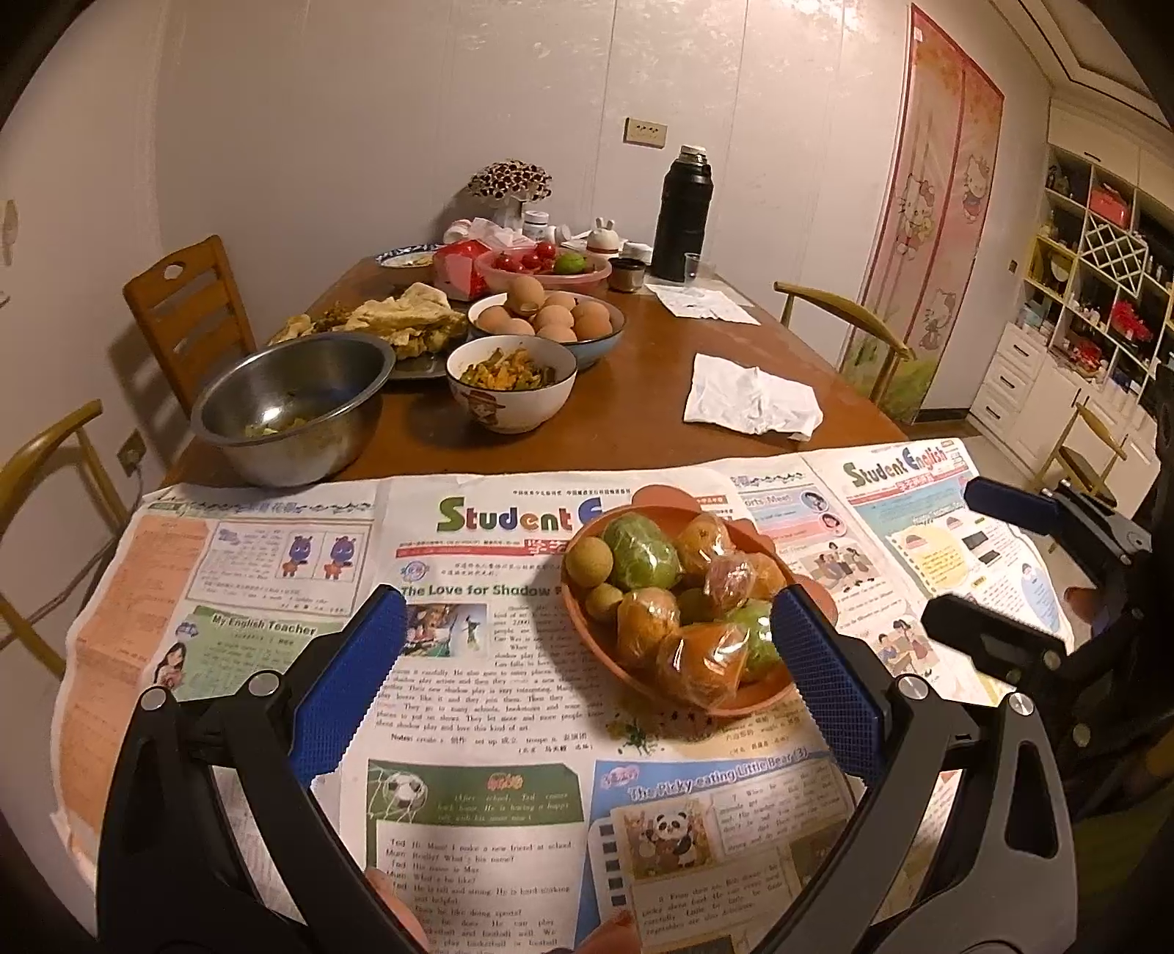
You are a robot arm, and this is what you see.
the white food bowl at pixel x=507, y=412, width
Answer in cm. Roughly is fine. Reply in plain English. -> Side to side, the width of the white food bowl at pixel x=507, y=412 is about 10 centimetres.
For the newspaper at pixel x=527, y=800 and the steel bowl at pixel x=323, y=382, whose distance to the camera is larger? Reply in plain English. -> Between the newspaper at pixel x=527, y=800 and the steel bowl at pixel x=323, y=382, the object deeper in the scene is the steel bowl.
